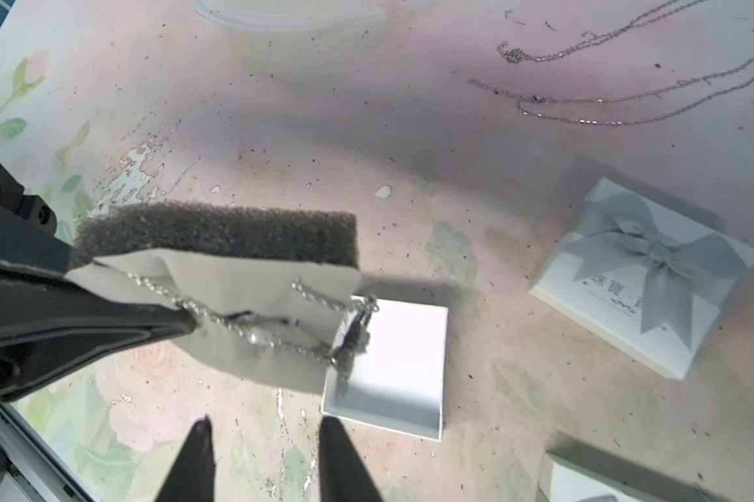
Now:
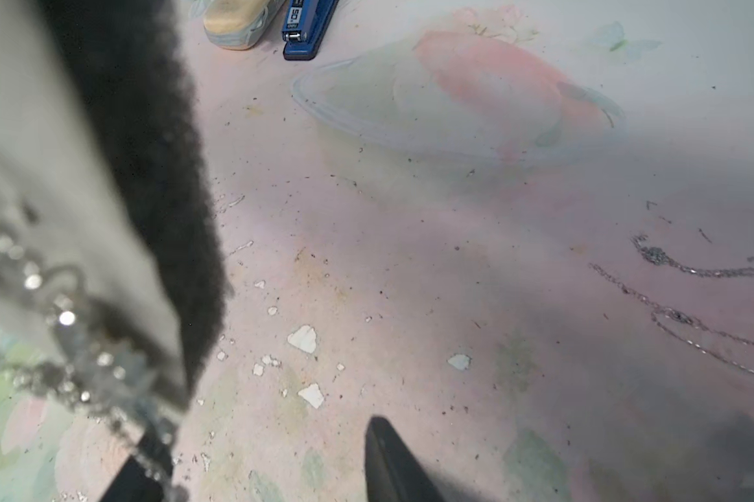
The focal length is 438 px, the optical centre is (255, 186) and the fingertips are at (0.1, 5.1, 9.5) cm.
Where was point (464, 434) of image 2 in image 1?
[396, 243]
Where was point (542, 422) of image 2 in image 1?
[449, 213]
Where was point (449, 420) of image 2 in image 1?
[383, 237]
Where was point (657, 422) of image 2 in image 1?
[527, 183]
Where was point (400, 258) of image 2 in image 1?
[323, 127]
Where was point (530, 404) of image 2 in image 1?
[439, 204]
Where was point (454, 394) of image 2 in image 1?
[384, 218]
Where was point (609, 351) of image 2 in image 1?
[489, 144]
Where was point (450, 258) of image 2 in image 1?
[362, 112]
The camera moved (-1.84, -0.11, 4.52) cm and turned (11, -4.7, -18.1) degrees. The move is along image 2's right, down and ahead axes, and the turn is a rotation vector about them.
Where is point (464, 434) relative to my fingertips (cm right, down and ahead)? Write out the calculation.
Match in image 1: (396, 243)
Lens distortion: small
Corrected for the turn = (396, 243) rotated by (-11, 4.7, 18.1) degrees = (404, 385)
Disparity in x = 404 − 464 = -60 px
Pixels from centre = 404 − 255 = 149 px
Depth = (focal length × move right − pixels from centre × move ahead) ÷ disparity = (438 × (-1.84) − 149 × 4.52) ÷ (-60) = (-805.92 − 673.48) ÷ (-60) = -1479.4 ÷ (-60) = 24.7 cm
Right of the camera ≈ 11.8 cm
Down from the camera ≈ 13.1 cm
Offset = (right, down, depth) − fingertips = (11.8, 13.1, 24.7) − (0.1, 5.1, 9.5) = (11.7, 8.0, 15.2) cm
Is that point where the fingertips would close? no
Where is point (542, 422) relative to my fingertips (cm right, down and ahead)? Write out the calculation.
Match in image 1: (449, 213)
Lens distortion: small
Corrected for the turn = (449, 213) rotated by (-11, 4.7, 18.1) degrees = (470, 372)
Disparity in x = 470 − 542 = -72 px
Pixels from centre = 470 − 255 = 215 px
Depth = (focal length × move right − pixels from centre × move ahead) ÷ disparity = (438 × (-1.84) − 215 × 4.52) ÷ (-72) = (-805.92 − 971.8) ÷ (-72) = -1777.72 ÷ (-72) = 24.7 cm
Right of the camera ≈ 16.2 cm
Down from the camera ≈ 12.4 cm
Offset = (right, down, depth) − fingertips = (16.2, 12.4, 24.7) − (0.1, 5.1, 9.5) = (16.1, 7.3, 15.2) cm
Is that point where the fingertips would close? no
